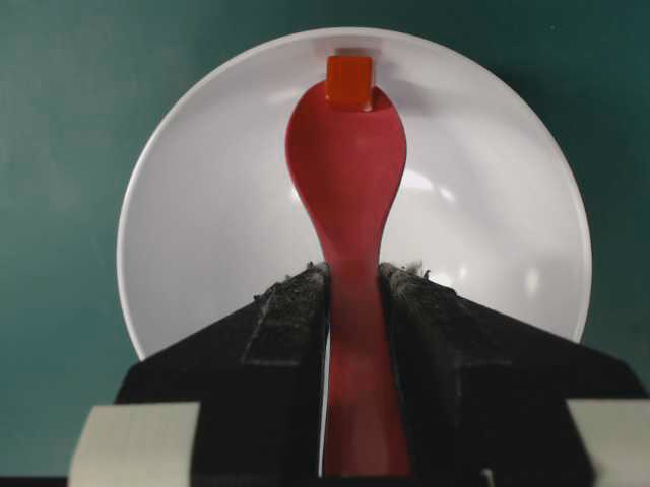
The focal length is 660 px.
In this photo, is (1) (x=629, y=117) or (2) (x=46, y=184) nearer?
(1) (x=629, y=117)

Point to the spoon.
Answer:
[344, 163]

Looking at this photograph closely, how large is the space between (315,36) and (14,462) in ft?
0.811

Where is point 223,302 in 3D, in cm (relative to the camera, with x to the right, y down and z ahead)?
(-3.8, 1.9, 25.6)

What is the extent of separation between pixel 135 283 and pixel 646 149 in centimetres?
20.1

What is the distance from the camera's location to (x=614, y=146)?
26.1 cm

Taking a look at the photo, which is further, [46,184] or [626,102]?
[46,184]

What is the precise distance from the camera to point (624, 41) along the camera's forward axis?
254 mm

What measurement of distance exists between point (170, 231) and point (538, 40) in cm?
16.0

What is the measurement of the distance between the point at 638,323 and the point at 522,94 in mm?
105

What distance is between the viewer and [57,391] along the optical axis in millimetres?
307

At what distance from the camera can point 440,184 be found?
0.255m

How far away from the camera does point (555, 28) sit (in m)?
0.257

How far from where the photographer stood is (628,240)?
26.6cm

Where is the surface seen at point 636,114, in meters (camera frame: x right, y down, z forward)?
(0.123, -0.054, 0.258)

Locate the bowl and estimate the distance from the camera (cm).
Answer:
(203, 203), 24.6 cm

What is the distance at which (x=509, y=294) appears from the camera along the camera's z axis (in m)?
0.239

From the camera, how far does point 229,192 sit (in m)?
0.252
